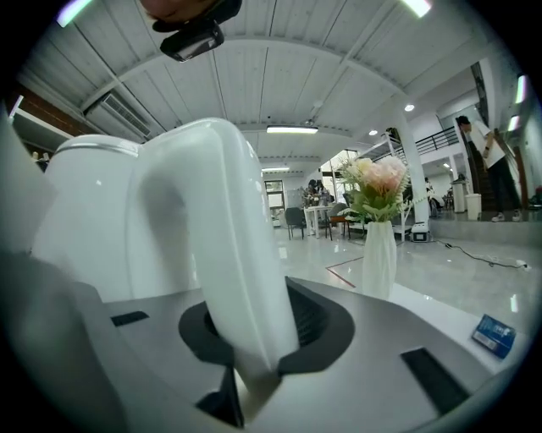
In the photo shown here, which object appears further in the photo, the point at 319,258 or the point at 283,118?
the point at 283,118

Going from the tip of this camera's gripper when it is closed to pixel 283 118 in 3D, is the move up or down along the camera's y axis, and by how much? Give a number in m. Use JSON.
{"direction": "up", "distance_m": 2.398}

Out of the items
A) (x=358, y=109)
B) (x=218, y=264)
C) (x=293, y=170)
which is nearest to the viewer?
(x=218, y=264)

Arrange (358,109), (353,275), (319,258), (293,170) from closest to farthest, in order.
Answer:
(353,275), (319,258), (358,109), (293,170)

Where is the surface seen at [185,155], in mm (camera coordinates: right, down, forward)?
(-54, -37, 67)

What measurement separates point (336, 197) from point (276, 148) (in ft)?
11.302

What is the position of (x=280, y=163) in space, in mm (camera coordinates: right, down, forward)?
(370, -2051, 4949)

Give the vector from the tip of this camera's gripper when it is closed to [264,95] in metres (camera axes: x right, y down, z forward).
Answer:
(-0.131, -2.381, 1.854)

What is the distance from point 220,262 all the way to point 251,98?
303.9 centimetres

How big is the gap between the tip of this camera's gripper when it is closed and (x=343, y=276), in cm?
148.4

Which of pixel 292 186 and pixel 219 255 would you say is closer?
pixel 219 255

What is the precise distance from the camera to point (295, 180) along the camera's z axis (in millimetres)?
5481

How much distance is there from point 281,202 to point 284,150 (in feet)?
7.287

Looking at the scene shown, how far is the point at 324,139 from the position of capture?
140.71 inches

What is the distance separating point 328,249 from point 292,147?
361.9 cm

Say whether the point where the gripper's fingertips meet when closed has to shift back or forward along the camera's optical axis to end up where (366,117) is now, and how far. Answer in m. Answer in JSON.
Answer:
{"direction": "forward", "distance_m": 2.343}

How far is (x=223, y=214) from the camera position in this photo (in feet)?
0.217

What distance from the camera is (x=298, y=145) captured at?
4049 mm

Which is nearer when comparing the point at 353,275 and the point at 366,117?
the point at 353,275

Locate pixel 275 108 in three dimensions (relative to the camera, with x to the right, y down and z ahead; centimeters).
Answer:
(8.9, -233.3, 233.1)

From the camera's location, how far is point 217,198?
6.6 cm

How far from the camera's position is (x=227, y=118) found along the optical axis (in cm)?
245.0

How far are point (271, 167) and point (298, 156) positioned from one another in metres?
1.211

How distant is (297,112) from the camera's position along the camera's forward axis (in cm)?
250.3

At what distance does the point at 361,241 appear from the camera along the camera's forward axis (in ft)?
7.376

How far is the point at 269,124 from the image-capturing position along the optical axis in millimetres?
2842

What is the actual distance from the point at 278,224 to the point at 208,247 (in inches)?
227.17
